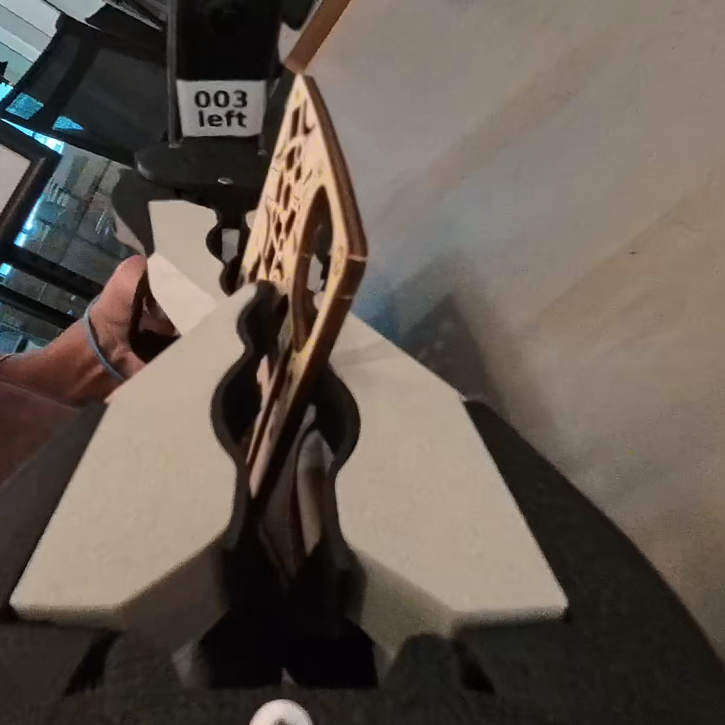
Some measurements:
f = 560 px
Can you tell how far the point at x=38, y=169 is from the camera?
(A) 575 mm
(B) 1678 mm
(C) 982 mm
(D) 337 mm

A

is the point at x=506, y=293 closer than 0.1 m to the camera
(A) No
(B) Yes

A

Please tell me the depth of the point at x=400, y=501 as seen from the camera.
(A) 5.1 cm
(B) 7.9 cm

B

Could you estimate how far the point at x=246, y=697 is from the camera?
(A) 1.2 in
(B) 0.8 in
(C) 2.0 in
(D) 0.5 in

C

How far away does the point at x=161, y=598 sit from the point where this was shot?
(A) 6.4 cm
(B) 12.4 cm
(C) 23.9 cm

A

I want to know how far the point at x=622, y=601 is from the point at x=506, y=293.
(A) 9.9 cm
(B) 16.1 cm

B

